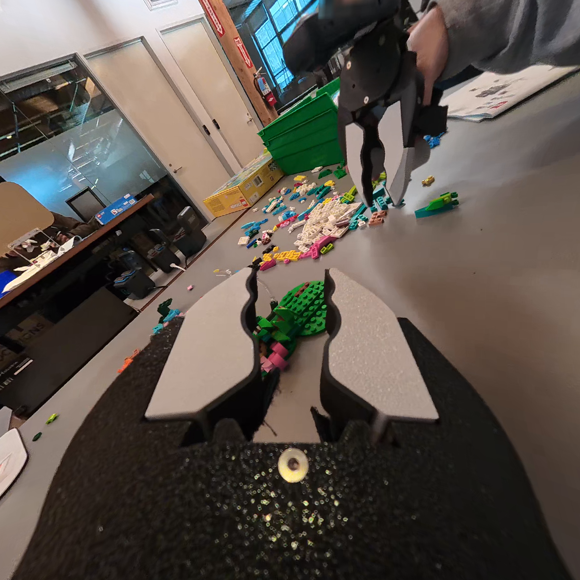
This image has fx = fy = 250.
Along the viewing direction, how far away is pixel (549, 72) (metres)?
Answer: The depth is 0.343 m.
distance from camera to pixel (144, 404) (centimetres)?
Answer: Approximately 6.4 cm.
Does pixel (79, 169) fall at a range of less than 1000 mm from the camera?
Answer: No.
